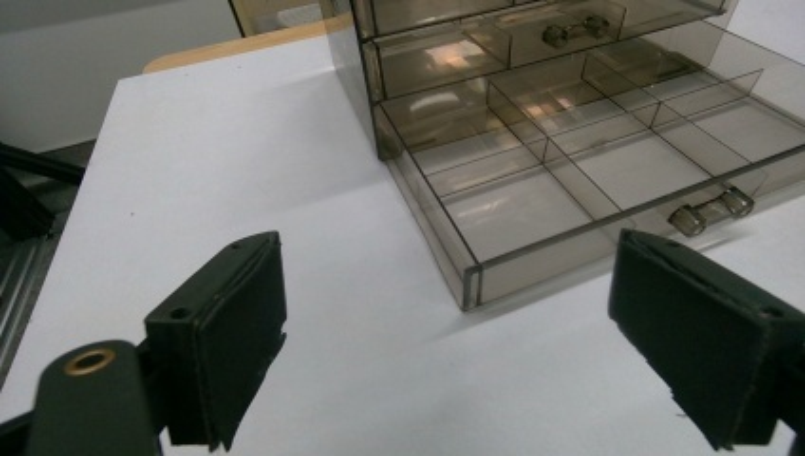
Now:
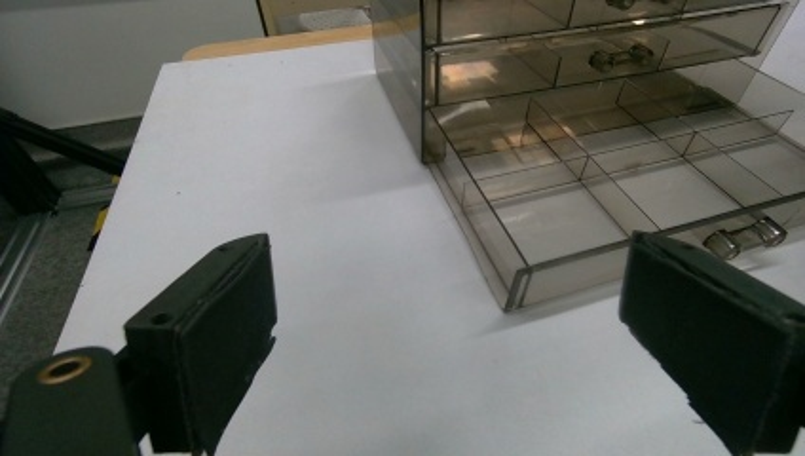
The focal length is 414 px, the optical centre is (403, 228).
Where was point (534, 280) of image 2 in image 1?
[486, 277]
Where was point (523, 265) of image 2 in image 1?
[472, 263]
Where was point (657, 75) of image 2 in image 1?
[622, 43]
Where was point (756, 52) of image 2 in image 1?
[722, 10]
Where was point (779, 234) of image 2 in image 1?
[746, 204]
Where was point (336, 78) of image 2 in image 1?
[295, 78]
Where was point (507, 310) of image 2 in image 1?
[466, 309]
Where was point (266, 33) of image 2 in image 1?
[243, 34]
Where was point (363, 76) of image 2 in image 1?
[322, 74]
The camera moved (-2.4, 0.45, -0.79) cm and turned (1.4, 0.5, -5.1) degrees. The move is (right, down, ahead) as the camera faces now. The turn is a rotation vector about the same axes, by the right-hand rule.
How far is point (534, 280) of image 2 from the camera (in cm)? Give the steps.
In image 1: (486, 277)
Lens distortion: small
Corrected for the turn = (486, 277) rotated by (-1.4, -0.5, 5.1) degrees = (477, 294)
Disparity in x = 477 − 534 = -57 px
Pixels from centre = 477 − 403 = 74 px
Depth = (focal length × move right − pixels from centre × move ahead) ÷ disparity = (414 × (-2.4) − 74 × (-0.79)) ÷ (-57) = (-993.6 − (-58.46)) ÷ (-57) = -935.14 ÷ (-57) = 16.4 cm
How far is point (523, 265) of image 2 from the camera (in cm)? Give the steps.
In image 1: (472, 263)
Lens distortion: small
Corrected for the turn = (472, 263) rotated by (-1.4, -0.5, 5.1) degrees = (465, 279)
Disparity in x = 465 − 523 = -58 px
Pixels from centre = 465 − 403 = 62 px
Depth = (focal length × move right − pixels from centre × move ahead) ÷ disparity = (414 × (-2.4) − 62 × (-0.79)) ÷ (-58) = (-993.6 − (-48.98)) ÷ (-58) = -944.62 ÷ (-58) = 16.3 cm
